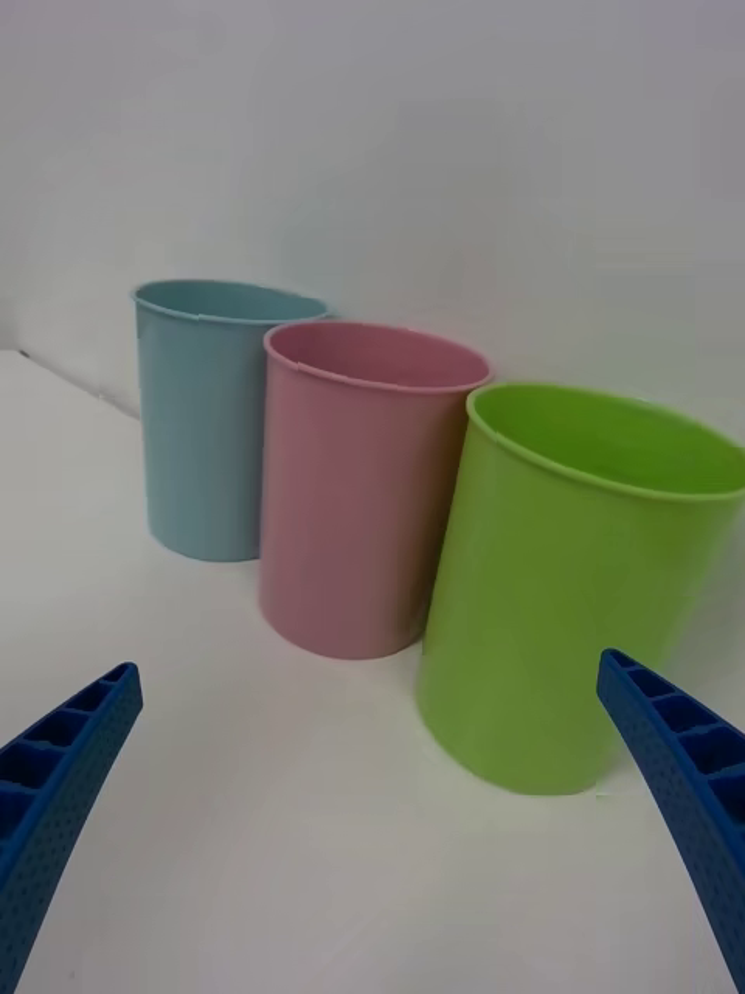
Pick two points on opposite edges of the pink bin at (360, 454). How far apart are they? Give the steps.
Actual span ≈ 26.5 cm
Edge pixels: (370, 656), (377, 327)
Span in the image = √((377 - 370)² + (656 - 327)²) = 329 px
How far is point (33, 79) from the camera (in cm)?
73.3
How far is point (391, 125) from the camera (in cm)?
47.4
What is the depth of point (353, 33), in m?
0.47
